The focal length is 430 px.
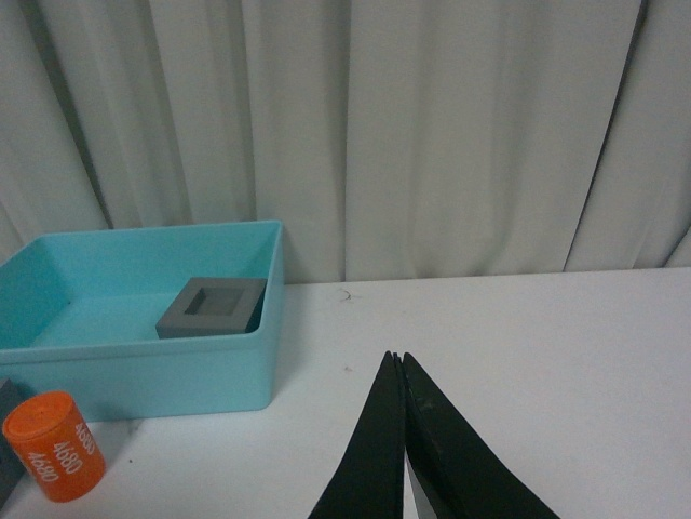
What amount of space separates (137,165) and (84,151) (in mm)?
82

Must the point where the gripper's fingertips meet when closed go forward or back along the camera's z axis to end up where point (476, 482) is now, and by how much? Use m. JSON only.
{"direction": "back", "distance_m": 0.038}

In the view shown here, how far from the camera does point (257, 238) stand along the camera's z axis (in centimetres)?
56.7

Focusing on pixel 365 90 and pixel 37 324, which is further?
pixel 37 324

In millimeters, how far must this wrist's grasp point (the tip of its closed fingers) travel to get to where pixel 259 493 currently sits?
309

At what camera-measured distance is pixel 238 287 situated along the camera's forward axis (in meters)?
0.46

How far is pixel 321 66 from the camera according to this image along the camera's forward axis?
463mm

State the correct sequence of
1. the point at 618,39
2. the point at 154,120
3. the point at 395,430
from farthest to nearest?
the point at 154,120 > the point at 618,39 > the point at 395,430

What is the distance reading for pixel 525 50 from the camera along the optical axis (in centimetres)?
46.1

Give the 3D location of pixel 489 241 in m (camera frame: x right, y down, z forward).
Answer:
(0.198, -0.032, 0.596)

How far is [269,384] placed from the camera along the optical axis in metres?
0.42

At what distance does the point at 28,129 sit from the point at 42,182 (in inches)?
2.55

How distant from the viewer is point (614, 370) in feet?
1.51

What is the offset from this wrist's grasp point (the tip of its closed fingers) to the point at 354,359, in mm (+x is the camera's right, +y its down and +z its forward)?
(1, 84, 381)

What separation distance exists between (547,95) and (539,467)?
381mm

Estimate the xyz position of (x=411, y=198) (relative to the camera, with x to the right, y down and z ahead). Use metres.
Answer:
(0.083, -0.084, 0.547)

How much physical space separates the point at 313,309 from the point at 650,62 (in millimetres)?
470

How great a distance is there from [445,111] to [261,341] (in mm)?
327

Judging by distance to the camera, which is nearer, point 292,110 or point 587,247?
point 292,110

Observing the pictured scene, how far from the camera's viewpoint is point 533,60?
1.511 feet

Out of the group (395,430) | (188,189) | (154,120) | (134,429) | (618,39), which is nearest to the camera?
(395,430)

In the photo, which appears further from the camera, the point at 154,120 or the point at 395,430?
the point at 154,120

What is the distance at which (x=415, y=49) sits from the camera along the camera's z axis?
0.44 meters

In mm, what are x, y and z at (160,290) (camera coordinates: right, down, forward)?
(-260, 36, 597)

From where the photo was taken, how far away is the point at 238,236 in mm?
564

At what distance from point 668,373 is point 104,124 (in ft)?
2.25

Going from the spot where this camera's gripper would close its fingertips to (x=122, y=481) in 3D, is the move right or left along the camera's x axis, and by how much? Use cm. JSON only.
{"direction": "left", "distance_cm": 19.8}
